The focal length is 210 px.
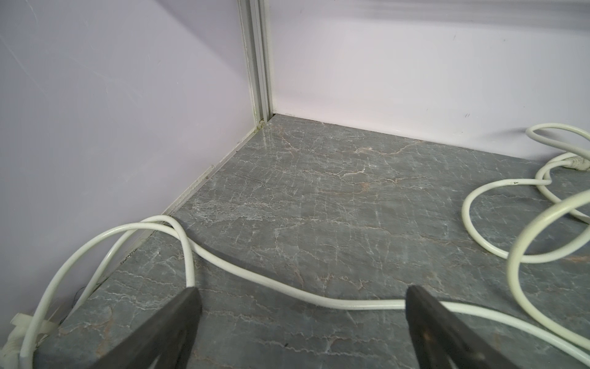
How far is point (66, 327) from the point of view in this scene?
0.595 ft

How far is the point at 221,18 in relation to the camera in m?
0.337

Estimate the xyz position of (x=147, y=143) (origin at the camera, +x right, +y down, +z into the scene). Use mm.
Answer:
(-198, -46, 271)

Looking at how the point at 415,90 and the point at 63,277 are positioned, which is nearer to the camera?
the point at 63,277

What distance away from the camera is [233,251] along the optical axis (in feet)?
0.752

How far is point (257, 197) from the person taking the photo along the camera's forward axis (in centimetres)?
28.8

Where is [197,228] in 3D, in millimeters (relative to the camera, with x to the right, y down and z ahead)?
(-123, 54, 252)

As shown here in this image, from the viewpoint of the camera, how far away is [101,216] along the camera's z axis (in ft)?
0.786

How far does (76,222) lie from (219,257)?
0.505 feet

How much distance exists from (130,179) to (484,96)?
539 millimetres

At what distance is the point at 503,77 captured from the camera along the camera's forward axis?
0.322 metres

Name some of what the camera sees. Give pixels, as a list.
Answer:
- white cable [254, 277]

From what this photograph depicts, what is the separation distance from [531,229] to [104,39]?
1.338 ft

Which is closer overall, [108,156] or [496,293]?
[496,293]

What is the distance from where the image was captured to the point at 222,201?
28.3 centimetres

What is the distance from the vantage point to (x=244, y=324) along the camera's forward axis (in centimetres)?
18.0

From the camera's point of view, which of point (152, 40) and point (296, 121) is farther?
point (296, 121)

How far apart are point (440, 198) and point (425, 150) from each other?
111 millimetres
